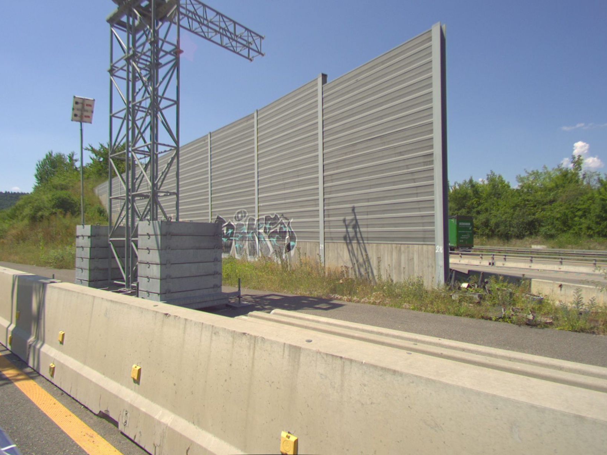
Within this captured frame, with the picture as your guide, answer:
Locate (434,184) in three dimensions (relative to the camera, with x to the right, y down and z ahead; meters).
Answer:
(2.84, -0.90, 8.43)

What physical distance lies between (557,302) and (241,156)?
39.0 feet

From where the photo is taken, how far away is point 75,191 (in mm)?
35244

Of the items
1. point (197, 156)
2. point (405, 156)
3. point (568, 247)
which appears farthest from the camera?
point (568, 247)

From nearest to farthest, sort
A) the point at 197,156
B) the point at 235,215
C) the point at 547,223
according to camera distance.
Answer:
the point at 235,215 → the point at 197,156 → the point at 547,223

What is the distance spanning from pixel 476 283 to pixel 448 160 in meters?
2.59

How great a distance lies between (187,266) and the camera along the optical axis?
6424 millimetres

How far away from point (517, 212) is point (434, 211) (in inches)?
1741

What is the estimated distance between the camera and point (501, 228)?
153 feet

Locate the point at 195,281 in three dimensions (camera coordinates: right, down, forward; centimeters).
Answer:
(-189, 93, 652)

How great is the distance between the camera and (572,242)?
4049 cm

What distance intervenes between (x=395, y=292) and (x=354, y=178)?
3.37 meters

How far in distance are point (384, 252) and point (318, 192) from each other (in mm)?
3103

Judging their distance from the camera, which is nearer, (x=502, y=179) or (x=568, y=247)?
(x=568, y=247)

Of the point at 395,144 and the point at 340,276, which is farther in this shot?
the point at 340,276

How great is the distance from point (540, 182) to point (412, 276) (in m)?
44.9

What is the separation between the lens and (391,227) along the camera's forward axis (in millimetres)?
9368

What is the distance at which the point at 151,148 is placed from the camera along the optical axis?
800 centimetres

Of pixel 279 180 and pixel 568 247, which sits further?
pixel 568 247

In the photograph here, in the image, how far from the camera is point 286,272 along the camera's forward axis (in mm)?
10761

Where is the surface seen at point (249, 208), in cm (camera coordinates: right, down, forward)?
(-218, -74, 1512)

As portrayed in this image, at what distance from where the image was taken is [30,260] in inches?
702

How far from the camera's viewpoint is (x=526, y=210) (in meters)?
45.1
